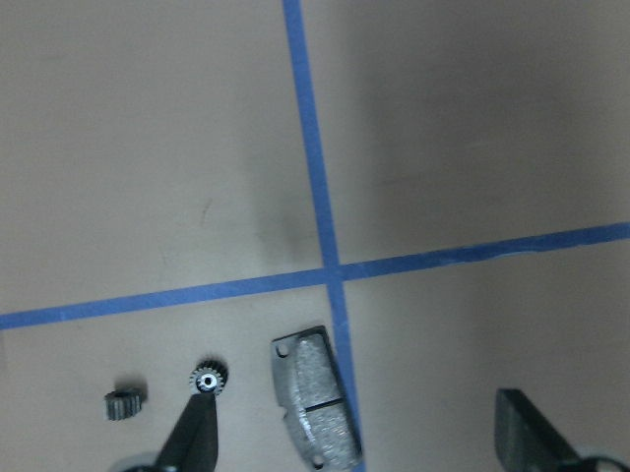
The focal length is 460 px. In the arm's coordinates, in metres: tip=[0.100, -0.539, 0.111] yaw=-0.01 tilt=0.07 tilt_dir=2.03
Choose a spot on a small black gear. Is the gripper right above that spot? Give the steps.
Small black gear: pixel (123, 403)
Going straight down, the gripper lands at: (345, 321)
Gap right in the image ≈ -0.134 m
Gap up in the image ≈ -0.045 m
Image right, in the arm's axes = (cos(yaw), sin(yaw)) = (cos(-0.01), sin(-0.01)) = (1.000, -0.010)
Image up, in the arm's axes = (-sin(yaw), cos(yaw)) = (0.010, 1.000)
Move = gap right × image right + gap up × image up = -0.134 × (1.000, -0.010) + (-0.045) × (0.010, 1.000) = (-0.134, -0.044) m
Goal = tip + move = (0.100, -0.539) + (-0.134, -0.044) = (-0.034, -0.583) m
Length of the move = √((-0.134)² + (-0.044)²) = 0.141 m
Lined up (within 0.02 m)? 0.141 ≥ 0.02, so no
